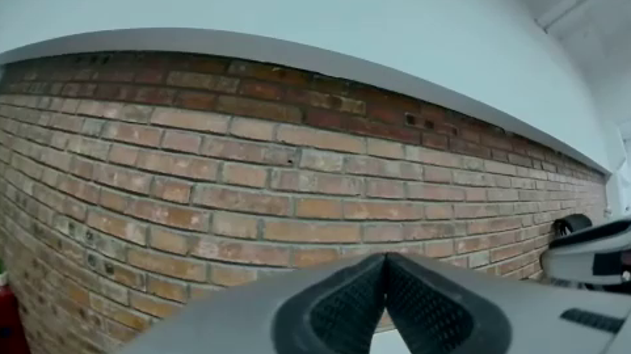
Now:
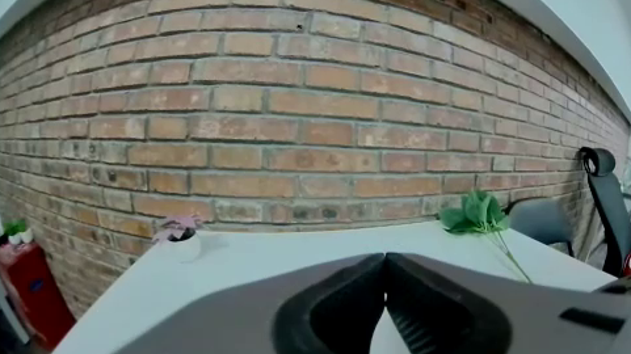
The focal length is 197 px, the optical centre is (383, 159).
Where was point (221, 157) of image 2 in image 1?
[219, 276]
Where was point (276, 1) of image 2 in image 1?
[269, 136]
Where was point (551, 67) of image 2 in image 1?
[515, 157]
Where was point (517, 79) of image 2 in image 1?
[484, 180]
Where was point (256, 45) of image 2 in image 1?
[251, 177]
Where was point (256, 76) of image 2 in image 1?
[252, 207]
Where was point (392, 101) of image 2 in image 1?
[372, 224]
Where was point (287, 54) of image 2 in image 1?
[279, 187]
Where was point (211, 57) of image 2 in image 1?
[211, 183]
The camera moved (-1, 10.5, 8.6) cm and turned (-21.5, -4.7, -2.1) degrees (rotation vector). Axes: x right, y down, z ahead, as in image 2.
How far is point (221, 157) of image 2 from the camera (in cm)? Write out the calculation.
Same point in image 1: (219, 276)
Lens distortion: too large to triangulate
Estimated depth ≈ 32.8 cm
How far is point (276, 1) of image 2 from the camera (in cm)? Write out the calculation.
Same point in image 1: (269, 136)
Lens distortion: too large to triangulate
Estimated depth ≈ 31.9 cm
